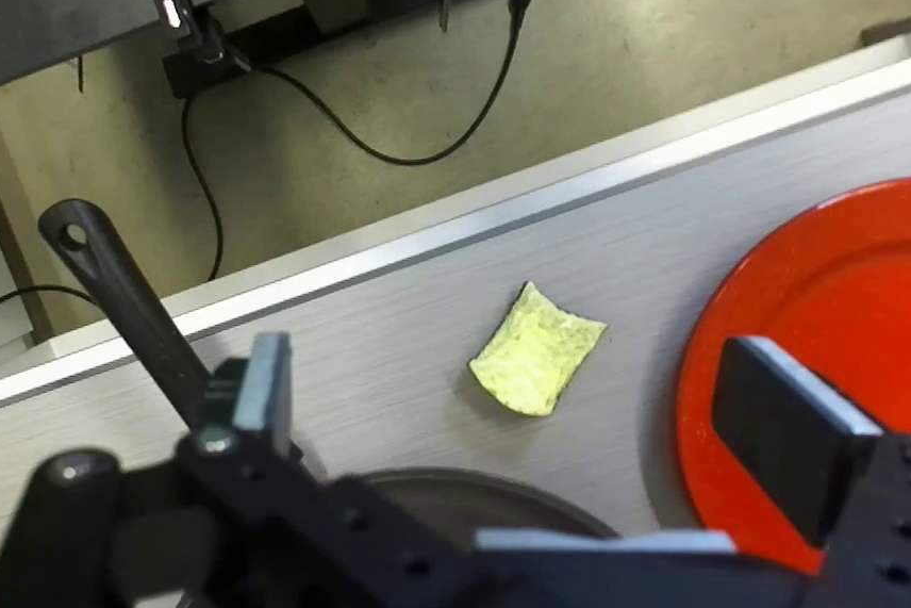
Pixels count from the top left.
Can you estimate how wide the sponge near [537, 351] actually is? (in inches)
2.0 inches
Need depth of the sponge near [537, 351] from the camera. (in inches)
17.4 inches, roughly.
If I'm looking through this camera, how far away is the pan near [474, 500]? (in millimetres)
463 millimetres from the camera.
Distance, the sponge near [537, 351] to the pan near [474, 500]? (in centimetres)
Straight line: 9.9 centimetres.
